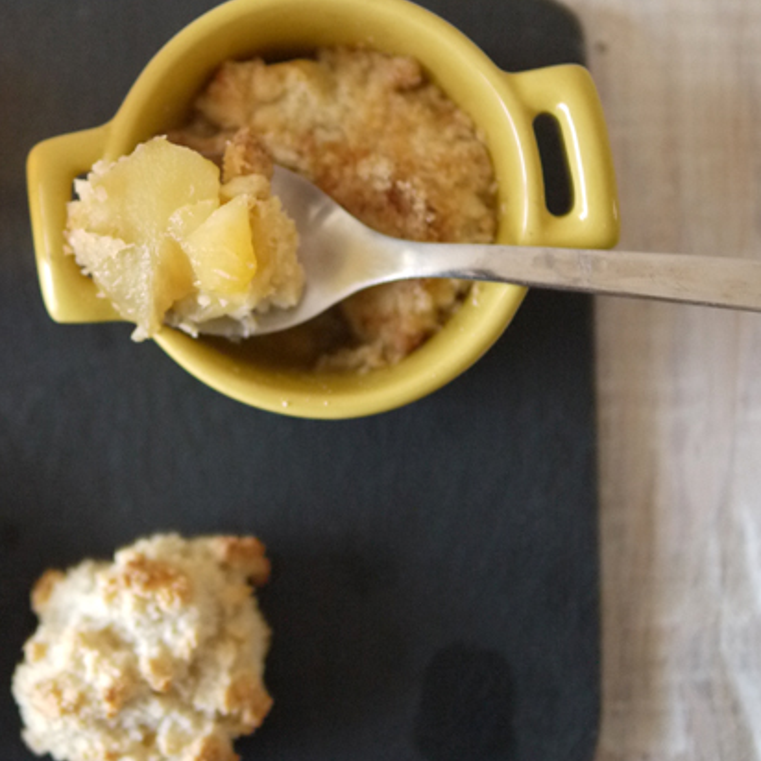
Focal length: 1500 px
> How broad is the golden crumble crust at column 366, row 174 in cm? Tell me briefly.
5.7 cm or so.
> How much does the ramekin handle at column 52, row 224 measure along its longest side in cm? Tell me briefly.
About 3.4 cm, I think.
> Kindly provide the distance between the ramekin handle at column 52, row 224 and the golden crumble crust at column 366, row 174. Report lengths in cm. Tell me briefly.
About 6.0 cm, straight-line.
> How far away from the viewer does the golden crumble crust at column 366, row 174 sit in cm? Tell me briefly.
28.4 cm from the camera.
